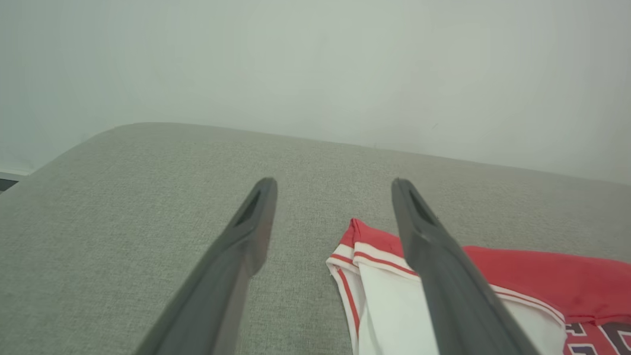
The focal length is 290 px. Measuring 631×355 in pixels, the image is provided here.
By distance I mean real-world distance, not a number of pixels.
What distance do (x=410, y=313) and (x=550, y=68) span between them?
2.089 feet

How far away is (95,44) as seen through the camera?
56.2 centimetres

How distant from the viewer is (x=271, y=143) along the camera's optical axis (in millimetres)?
423

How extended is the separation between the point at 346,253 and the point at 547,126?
65.4 centimetres

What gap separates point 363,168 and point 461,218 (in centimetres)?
13.4

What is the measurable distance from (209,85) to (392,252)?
525 mm

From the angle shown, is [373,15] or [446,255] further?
[373,15]

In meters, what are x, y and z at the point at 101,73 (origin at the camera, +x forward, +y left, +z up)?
(0.590, 0.442, 0.215)

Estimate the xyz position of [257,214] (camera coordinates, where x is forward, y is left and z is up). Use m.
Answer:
(0.090, 0.018, -0.011)

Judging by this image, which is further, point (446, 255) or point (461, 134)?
point (461, 134)

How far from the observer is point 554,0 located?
49.9 centimetres

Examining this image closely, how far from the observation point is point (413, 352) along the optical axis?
17.8cm

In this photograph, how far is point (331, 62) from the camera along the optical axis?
568 mm

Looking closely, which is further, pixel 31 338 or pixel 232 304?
pixel 31 338

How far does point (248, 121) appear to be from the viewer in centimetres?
63.3

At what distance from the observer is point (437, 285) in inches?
2.84

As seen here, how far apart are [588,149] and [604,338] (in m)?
0.645

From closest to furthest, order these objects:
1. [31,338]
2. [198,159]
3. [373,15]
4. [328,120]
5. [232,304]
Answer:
[232,304] → [31,338] → [198,159] → [373,15] → [328,120]

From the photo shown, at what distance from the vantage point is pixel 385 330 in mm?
187

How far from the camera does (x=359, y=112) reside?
0.619 metres

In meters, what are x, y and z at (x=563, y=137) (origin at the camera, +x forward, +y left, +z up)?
(0.630, -0.575, 0.094)

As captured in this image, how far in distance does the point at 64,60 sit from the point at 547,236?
2.855 ft

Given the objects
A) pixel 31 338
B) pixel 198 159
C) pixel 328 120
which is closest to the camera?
pixel 31 338
